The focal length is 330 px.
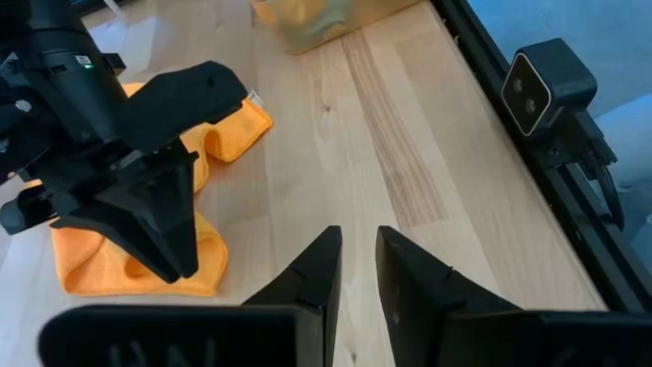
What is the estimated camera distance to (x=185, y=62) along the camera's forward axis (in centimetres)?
39.4

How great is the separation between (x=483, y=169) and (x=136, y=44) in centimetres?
46.5

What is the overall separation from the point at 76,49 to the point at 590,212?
313 mm

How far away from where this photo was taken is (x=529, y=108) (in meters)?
0.21

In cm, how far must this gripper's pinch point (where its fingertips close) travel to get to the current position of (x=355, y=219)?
13.5

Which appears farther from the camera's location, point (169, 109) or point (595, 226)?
point (595, 226)

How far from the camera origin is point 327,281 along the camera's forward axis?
0.07m

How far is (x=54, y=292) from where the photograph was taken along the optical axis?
0.29 metres

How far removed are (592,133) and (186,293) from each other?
287 millimetres

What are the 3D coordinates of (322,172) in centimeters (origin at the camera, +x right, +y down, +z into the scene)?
(-0.5, -1.2, 27.1)

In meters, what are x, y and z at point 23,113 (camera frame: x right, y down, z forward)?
(-0.147, -0.035, 0.158)

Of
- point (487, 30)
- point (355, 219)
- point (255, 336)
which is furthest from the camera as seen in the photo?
point (487, 30)

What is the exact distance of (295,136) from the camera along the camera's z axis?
0.971ft

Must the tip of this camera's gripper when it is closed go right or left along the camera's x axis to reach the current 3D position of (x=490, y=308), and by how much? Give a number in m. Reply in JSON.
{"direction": "right", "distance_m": 0.018}

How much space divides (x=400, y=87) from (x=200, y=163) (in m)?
0.19

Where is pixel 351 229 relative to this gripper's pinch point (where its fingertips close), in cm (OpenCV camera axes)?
(0.7, 1.2, 13.2)

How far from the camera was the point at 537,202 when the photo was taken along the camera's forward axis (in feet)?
0.71

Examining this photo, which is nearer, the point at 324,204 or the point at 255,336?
the point at 255,336

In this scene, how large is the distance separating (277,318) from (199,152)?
0.28 m

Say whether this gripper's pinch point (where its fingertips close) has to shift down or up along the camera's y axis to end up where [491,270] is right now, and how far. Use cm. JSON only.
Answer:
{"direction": "down", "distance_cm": 3.3}

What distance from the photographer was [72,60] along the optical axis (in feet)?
0.57

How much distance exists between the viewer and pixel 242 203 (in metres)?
0.28

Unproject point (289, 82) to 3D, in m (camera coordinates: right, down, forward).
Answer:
(-0.039, -0.105, 0.330)

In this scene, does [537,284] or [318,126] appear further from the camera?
[318,126]

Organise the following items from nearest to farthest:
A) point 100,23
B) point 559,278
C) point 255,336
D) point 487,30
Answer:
1. point 255,336
2. point 559,278
3. point 487,30
4. point 100,23

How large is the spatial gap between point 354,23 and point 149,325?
0.35 metres

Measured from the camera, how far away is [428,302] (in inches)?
2.49
